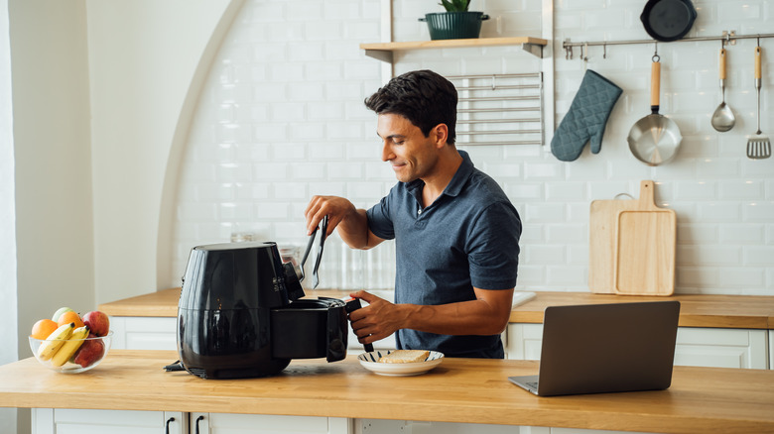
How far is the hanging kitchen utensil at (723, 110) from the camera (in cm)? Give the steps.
Edges: (725, 50), (715, 130)
Real size ≈ 36.7 cm
Apparent size = sqrt((725 - 715)^2 + (130 - 50)^2) = 81 px
Focal length ≈ 810 px
Depth = focal length * real size / apparent size = 810 * 36.7 / 81 = 367.0 cm
